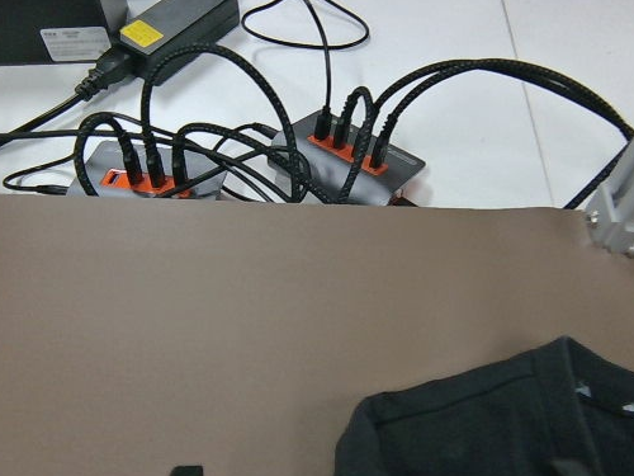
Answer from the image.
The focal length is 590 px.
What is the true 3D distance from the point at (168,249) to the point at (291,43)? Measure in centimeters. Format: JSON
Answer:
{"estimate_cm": 31.6}
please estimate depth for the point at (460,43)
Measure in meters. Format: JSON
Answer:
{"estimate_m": 0.570}
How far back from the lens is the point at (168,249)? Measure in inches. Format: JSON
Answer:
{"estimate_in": 12.5}
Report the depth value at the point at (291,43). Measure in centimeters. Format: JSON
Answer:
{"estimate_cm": 56.4}
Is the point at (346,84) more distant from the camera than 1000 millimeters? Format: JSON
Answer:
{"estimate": false}
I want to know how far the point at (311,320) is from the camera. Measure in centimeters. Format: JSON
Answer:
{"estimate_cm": 29.0}
